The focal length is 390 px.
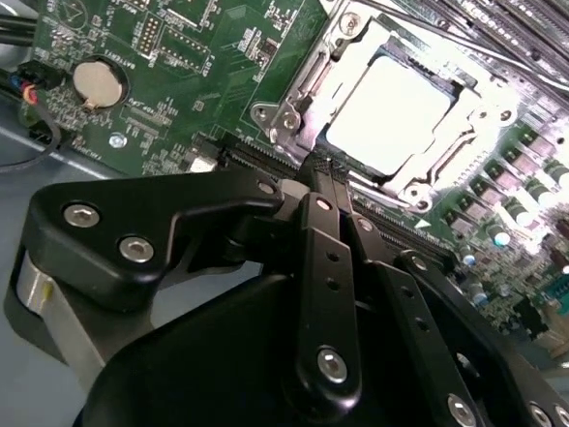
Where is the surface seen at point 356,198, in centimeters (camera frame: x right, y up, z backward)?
(3.7, 0.7, -19.5)

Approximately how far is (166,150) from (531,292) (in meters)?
0.224

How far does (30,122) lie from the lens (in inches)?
6.95

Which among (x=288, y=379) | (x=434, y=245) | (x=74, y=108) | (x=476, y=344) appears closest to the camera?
(x=288, y=379)

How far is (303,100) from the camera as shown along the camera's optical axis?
0.531 feet

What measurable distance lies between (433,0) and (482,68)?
3.6 centimetres

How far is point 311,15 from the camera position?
0.148 meters

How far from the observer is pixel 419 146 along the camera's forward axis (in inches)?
6.71

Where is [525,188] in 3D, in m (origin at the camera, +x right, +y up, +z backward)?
(0.121, 0.013, -0.188)

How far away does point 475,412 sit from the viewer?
0.217ft

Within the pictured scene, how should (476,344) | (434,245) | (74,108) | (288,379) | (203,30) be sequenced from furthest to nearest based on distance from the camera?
(434,245), (74,108), (203,30), (476,344), (288,379)

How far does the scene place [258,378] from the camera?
0.210 feet

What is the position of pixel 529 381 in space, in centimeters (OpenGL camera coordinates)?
(5.5, -3.7, -8.5)

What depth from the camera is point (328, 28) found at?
0.481ft

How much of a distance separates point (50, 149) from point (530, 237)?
0.241m

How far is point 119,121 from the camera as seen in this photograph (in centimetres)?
17.7

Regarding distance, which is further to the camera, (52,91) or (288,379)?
(52,91)

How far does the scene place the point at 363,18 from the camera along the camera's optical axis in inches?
5.67

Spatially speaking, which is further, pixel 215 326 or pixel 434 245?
pixel 434 245

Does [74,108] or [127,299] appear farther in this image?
[74,108]

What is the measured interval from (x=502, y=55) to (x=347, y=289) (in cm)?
13.1

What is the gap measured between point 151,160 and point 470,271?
0.609ft
